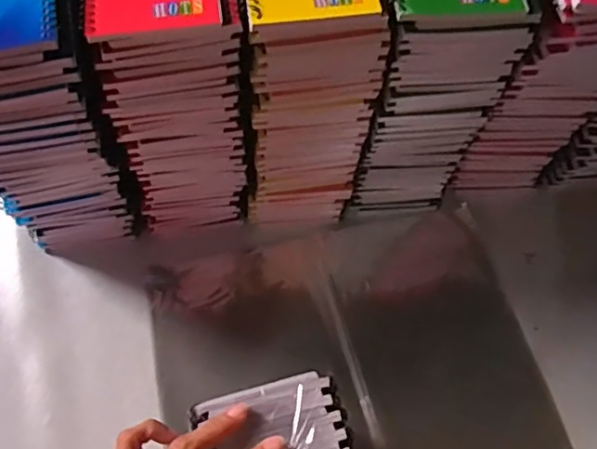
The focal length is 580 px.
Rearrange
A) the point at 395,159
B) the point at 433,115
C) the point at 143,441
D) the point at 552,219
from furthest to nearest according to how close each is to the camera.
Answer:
the point at 552,219 → the point at 395,159 → the point at 433,115 → the point at 143,441

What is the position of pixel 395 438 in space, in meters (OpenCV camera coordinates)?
(0.080, 0.179, 0.500)

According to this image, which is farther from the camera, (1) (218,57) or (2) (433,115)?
(2) (433,115)

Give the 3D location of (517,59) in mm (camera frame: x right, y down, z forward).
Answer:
(149, -115, 404)

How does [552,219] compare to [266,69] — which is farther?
[552,219]

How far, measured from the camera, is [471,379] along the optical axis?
50.7 cm

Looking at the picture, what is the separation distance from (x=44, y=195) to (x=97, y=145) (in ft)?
0.28

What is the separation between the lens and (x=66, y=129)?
14.88 inches

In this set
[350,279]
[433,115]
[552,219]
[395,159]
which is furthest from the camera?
[350,279]

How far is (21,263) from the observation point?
53.1 cm

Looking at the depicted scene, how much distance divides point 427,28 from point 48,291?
39.4cm

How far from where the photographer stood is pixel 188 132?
0.43 m

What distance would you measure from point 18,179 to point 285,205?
23.3 cm

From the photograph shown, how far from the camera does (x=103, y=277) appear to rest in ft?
1.75

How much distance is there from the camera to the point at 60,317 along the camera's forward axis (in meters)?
0.51

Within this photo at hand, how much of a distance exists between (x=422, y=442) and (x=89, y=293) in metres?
0.32

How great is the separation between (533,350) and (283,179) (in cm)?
27.2

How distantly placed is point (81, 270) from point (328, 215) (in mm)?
240

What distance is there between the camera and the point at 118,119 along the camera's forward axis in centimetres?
39.8

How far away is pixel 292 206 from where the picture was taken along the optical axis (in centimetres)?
54.4

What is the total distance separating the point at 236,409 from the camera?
36.2 cm

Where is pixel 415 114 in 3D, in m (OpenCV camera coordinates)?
(0.090, -0.086, 0.454)
